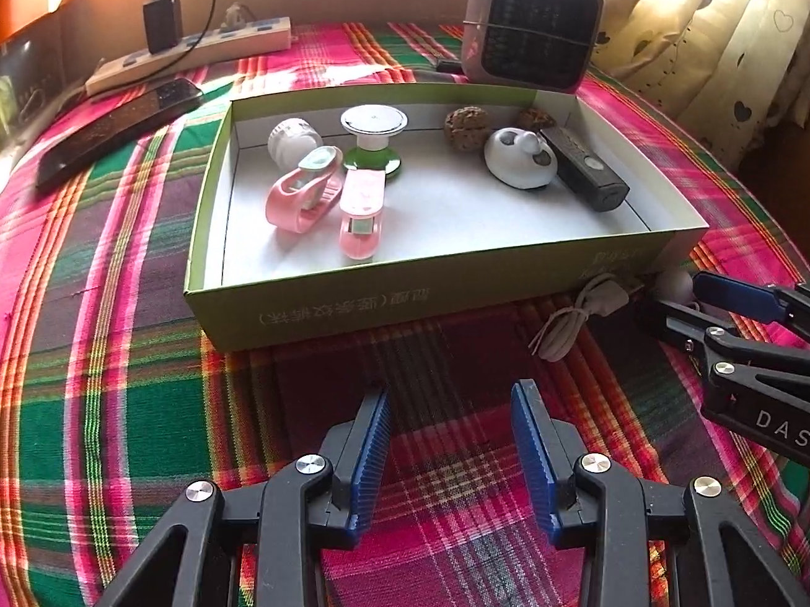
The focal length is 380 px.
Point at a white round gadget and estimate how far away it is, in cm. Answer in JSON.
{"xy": [520, 161], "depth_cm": 20.5}
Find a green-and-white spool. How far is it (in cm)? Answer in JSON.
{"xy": [375, 136], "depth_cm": 17.0}
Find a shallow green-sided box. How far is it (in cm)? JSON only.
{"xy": [389, 300], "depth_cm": 12.9}
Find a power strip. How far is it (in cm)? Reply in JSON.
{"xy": [197, 52], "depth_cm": 27.5}
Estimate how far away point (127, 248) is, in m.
0.142
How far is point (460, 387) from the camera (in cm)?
13.6
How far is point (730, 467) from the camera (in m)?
0.128
